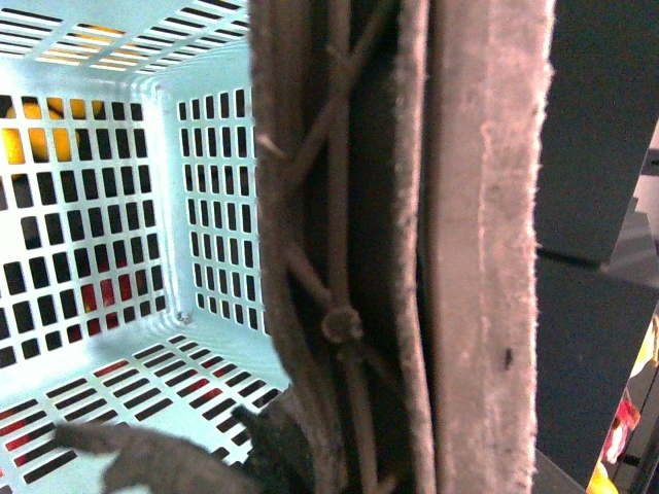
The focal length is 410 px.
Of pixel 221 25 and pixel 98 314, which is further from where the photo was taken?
pixel 98 314

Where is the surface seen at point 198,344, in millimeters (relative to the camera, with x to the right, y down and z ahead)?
(-108, 75, 337)

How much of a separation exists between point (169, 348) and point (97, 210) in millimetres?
121

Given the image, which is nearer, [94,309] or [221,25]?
[221,25]

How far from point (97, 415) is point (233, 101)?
23.2 centimetres

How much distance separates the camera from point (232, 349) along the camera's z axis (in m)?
0.33

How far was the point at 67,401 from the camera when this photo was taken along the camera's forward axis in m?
0.28

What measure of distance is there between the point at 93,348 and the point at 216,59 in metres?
0.23

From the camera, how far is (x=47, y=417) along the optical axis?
26.3 cm

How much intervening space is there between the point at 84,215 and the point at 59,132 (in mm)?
58

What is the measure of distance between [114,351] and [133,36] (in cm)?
23.0

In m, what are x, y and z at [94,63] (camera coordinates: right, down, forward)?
(-0.149, -0.120, 0.258)

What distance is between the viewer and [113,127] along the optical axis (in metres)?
0.30

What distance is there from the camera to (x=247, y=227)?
0.32m

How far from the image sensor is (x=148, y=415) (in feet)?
0.87

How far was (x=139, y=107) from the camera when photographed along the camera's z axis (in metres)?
0.31

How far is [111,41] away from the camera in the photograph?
0.23m

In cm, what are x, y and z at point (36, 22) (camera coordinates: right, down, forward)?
(-13.9, -11.0, 19.4)

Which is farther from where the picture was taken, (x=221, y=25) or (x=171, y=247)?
(x=171, y=247)

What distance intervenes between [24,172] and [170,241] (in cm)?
11.3

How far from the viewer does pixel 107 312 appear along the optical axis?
0.32m
